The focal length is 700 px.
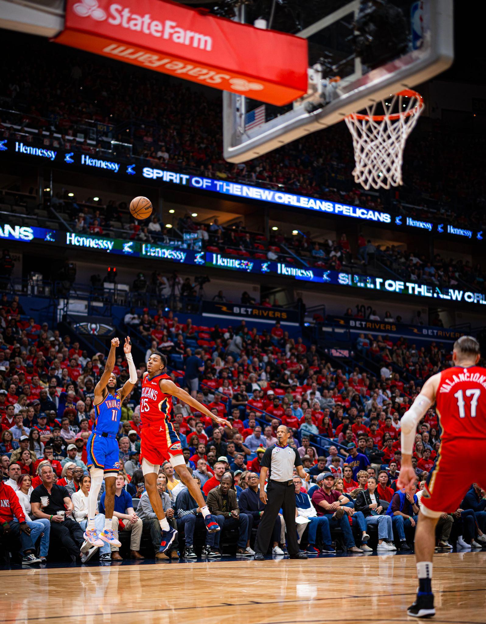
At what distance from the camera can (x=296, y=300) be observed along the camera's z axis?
30.5m

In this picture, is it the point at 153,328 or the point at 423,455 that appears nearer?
the point at 423,455

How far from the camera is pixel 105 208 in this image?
85.3ft

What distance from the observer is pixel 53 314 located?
21500mm

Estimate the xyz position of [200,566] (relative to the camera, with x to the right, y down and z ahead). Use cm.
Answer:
(-51, 306, 848)

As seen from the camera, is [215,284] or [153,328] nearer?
[153,328]

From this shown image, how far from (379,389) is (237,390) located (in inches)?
229

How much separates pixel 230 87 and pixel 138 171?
18596 millimetres

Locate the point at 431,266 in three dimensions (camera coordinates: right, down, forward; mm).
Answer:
(8642, -2070, 32250)

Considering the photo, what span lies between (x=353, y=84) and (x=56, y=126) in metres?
19.3

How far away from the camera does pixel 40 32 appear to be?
588 cm

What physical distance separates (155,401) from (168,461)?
769 millimetres

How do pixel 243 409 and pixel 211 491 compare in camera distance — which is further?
pixel 243 409

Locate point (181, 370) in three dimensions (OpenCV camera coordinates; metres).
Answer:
(-1.75, 1.68, 20.05)

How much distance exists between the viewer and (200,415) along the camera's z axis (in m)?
16.5

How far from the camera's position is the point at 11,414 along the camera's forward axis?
1332 centimetres

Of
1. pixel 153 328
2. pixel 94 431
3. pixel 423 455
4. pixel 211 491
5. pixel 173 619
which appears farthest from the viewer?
pixel 153 328

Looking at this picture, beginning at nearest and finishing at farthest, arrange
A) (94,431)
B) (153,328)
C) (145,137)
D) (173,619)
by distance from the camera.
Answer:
1. (173,619)
2. (94,431)
3. (153,328)
4. (145,137)

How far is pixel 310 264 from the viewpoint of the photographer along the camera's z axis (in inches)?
1104

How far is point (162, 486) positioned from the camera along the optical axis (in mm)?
10875

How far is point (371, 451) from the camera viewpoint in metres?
16.3

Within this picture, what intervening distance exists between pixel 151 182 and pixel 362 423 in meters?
12.5

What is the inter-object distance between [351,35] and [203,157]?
68.9 ft
